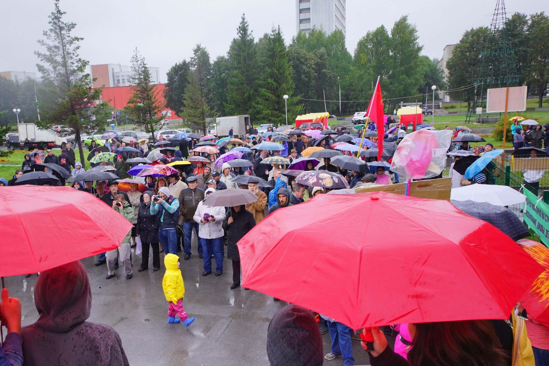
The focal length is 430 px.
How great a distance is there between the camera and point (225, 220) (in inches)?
329

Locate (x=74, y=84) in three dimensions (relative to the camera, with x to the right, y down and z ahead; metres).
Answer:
(-12.44, -6.15, 25.77)

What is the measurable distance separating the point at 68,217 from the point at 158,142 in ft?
65.8

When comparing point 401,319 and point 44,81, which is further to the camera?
point 44,81

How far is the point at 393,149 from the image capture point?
50.8 feet

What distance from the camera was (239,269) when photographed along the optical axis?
798cm

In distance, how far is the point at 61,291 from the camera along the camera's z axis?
2033 mm

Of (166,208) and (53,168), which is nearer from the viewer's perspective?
(166,208)

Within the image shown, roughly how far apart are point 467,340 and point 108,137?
118ft

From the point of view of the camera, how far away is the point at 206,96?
168 feet

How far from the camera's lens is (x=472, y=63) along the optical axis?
2698 inches

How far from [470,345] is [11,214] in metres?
2.16

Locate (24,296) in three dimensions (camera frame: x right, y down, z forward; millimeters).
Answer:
(-4724, 2140, 7585)

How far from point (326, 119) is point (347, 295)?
35172 mm

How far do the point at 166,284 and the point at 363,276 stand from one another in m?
5.02

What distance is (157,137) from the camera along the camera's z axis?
37.6m

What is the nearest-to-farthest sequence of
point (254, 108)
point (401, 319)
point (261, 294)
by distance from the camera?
point (401, 319) → point (261, 294) → point (254, 108)

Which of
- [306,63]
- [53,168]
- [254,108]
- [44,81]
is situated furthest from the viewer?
[306,63]

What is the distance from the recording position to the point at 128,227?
97.5 inches

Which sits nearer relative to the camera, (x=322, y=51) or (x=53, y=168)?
(x=53, y=168)

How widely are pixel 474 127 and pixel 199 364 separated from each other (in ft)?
157

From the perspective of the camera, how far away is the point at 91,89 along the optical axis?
25.3 meters

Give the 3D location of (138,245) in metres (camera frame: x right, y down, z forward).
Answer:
(-3.10, 1.43, 9.42)
